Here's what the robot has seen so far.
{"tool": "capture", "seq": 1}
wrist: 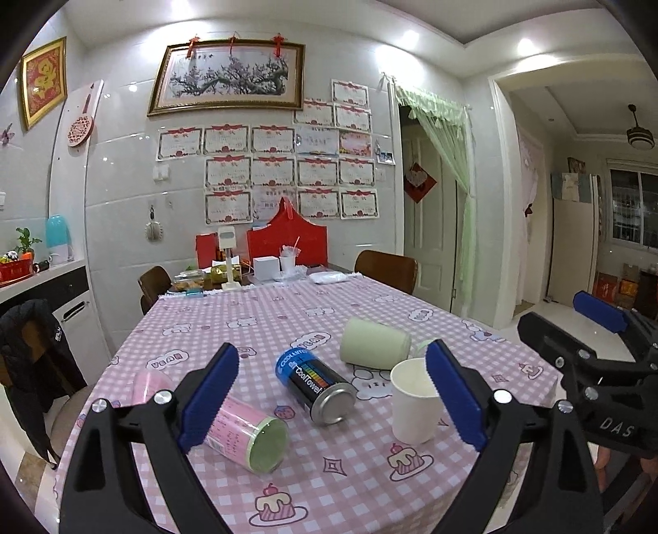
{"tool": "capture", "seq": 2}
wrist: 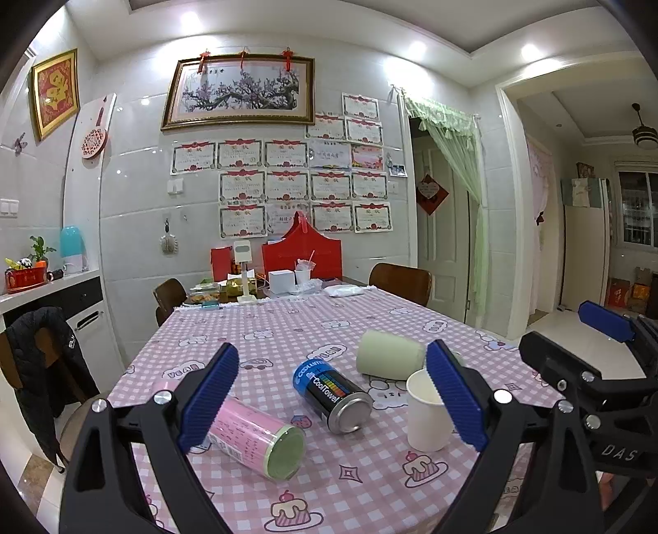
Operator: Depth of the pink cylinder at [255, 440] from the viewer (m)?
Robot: 0.195m
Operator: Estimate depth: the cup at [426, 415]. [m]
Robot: 0.214m
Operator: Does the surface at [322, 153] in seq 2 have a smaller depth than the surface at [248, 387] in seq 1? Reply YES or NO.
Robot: NO
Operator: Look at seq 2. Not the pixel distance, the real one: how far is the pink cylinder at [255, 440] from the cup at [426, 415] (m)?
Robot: 0.169m
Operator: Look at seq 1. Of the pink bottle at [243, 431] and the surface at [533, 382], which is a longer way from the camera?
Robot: the surface at [533, 382]
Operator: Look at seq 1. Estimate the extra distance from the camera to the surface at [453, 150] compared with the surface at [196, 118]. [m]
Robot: 0.707m
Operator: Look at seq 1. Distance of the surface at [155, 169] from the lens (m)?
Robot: 1.084m
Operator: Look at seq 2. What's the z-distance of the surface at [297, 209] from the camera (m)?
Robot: 1.454m
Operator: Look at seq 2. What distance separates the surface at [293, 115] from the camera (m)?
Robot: 1.337m
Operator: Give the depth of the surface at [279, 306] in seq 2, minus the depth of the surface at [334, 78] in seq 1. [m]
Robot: -0.498m
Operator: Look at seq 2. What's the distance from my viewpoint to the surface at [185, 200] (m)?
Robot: 1.223m
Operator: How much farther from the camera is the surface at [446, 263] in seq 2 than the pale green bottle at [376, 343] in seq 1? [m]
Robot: 1.980m
